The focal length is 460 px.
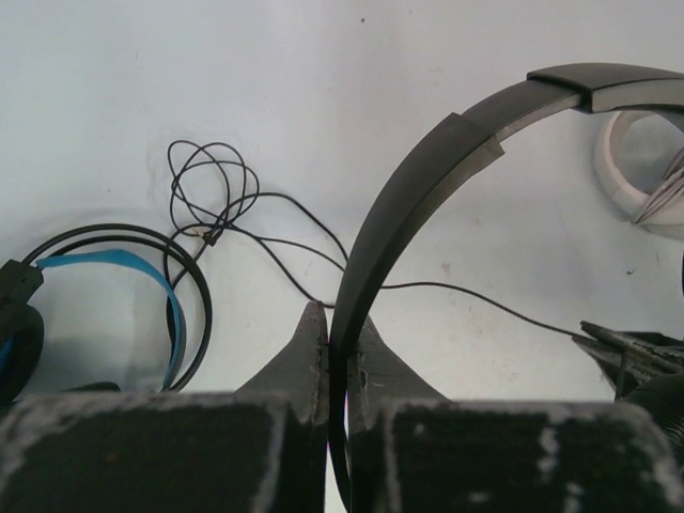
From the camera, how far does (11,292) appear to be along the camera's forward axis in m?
0.381

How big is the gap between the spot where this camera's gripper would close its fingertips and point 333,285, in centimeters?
33.8

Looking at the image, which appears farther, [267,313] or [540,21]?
[540,21]

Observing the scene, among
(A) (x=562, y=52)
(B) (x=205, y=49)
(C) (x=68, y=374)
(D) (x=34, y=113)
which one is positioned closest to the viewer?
(C) (x=68, y=374)

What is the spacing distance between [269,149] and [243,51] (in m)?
0.130

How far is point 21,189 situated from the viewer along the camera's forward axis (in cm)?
46.1

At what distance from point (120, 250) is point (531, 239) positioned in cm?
44.3

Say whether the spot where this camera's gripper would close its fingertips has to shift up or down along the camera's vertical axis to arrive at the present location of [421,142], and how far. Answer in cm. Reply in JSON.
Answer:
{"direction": "up", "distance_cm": 4.3}

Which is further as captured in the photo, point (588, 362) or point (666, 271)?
point (666, 271)

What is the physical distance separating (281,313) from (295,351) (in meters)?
0.376

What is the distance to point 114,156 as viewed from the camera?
485 millimetres

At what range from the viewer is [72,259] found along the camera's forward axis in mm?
407

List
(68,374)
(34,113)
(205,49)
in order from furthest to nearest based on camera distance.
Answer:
(205,49) > (34,113) > (68,374)

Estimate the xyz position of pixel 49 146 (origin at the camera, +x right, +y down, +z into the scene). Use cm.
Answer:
(-30.3, -11.3, 47.6)

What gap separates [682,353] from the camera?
24.9cm

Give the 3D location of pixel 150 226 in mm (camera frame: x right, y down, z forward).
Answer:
(-197, -31, 473)

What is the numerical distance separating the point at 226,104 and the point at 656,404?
0.491 metres

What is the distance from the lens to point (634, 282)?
0.549 m

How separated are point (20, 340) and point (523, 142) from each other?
0.578 meters

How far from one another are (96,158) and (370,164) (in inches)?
11.56

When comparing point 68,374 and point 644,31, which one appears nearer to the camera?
point 68,374

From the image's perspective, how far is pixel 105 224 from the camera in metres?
0.438

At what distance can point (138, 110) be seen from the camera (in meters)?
0.503

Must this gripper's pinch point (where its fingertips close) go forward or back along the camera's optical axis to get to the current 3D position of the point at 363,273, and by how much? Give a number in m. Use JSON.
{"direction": "back", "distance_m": 0.052}

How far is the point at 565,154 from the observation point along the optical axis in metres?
0.582

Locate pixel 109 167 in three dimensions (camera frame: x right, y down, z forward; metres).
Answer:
(-0.243, -0.093, 0.481)

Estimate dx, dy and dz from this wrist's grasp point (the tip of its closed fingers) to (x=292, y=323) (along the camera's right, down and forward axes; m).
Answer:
(-0.050, 0.050, 0.320)
